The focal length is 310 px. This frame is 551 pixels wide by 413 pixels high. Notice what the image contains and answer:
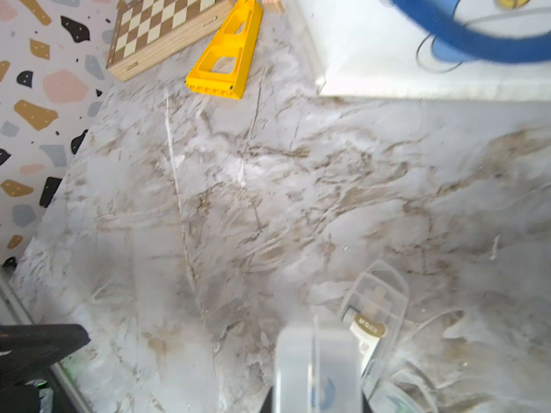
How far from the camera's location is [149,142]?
0.46 metres

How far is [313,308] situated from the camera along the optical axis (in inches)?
9.94

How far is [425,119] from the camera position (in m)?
0.25

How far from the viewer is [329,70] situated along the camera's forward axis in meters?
0.30

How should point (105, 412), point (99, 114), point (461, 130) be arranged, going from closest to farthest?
point (461, 130) → point (105, 412) → point (99, 114)

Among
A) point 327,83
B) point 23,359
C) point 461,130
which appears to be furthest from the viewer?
point 327,83

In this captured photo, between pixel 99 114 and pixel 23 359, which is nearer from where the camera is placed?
pixel 23 359

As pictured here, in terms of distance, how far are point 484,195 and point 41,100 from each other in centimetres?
67.7

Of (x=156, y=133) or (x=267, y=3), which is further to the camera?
(x=156, y=133)

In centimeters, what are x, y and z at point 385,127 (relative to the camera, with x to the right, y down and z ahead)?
(10.1, -6.7, 27.1)

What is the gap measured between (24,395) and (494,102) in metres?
0.54

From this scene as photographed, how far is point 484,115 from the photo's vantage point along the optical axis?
0.23 metres

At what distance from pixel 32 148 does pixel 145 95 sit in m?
0.24

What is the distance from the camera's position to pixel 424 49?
0.23 m

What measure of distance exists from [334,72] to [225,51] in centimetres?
18.0

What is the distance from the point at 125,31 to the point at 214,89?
0.788 feet

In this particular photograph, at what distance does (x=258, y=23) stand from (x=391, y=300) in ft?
1.18

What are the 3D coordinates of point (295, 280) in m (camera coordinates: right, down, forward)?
(0.020, 0.062, 0.270)

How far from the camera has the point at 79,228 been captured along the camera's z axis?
48.9cm

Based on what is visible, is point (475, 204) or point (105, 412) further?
point (105, 412)

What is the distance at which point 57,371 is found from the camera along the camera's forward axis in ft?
1.31

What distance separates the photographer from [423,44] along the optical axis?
0.731ft

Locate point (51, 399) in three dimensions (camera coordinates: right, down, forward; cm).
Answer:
(-25.5, 20.9, 37.7)
